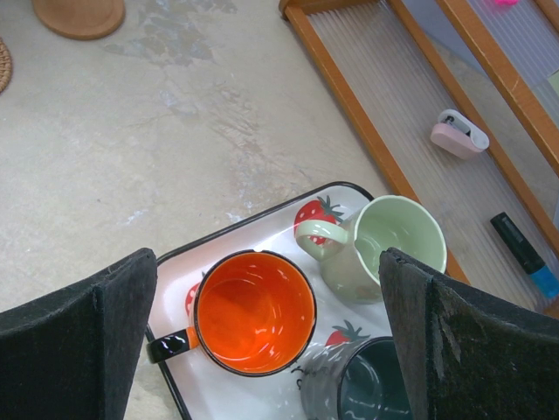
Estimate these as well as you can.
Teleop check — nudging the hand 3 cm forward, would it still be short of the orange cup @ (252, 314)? Yes.
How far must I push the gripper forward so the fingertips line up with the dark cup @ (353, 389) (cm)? 1.1 cm.
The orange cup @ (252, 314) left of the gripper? Yes.
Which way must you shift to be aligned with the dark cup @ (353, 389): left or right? Right.
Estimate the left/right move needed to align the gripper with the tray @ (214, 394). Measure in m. 0.047 m left.
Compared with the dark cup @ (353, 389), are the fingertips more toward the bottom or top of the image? Top.
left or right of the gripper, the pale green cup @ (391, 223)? Right.
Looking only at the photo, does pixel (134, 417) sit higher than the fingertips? No.
